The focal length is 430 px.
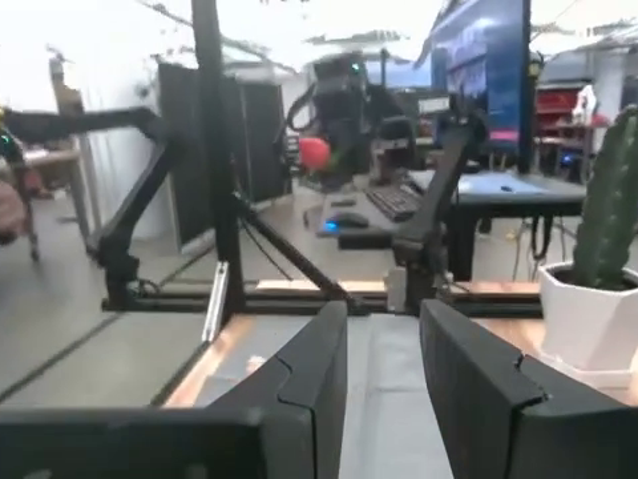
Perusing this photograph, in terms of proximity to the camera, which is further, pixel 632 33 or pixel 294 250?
pixel 632 33

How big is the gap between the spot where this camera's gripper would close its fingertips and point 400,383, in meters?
0.529

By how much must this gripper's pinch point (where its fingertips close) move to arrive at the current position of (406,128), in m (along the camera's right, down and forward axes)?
(0.091, -0.157, 0.420)

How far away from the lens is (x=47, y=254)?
4.141m

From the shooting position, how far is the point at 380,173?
550mm

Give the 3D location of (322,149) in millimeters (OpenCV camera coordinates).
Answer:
(5, -111, 536)

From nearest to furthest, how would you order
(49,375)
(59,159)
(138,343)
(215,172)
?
(215,172) → (49,375) → (138,343) → (59,159)

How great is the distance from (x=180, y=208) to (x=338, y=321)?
373.6 centimetres

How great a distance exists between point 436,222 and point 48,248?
181.12 inches

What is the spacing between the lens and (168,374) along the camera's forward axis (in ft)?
2.164

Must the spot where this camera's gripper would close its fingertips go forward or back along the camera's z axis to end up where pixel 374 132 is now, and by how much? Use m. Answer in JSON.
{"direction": "forward", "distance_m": 0.426}

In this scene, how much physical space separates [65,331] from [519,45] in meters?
2.762

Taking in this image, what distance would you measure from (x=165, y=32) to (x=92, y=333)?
292.5cm

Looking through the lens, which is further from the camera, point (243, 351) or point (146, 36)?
point (146, 36)

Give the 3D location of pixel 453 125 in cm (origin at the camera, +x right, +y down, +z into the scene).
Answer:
(26.2, -22.0, 82.1)

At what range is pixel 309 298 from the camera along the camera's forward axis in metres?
0.869

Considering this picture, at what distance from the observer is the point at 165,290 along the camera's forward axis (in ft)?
3.051

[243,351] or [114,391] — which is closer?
[243,351]

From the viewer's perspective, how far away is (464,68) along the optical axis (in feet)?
4.075

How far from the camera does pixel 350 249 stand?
1.175m

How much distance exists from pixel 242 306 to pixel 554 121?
181.18 inches

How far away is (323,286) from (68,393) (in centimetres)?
178.0

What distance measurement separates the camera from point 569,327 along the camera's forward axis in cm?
56.0

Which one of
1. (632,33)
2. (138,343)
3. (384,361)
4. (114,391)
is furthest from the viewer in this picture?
(632,33)

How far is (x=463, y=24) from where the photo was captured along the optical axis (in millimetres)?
1229

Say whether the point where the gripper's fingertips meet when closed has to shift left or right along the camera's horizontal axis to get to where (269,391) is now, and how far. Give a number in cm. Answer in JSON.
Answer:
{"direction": "left", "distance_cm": 2.4}

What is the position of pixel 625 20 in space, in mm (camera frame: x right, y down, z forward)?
(2929, -2093, 3930)
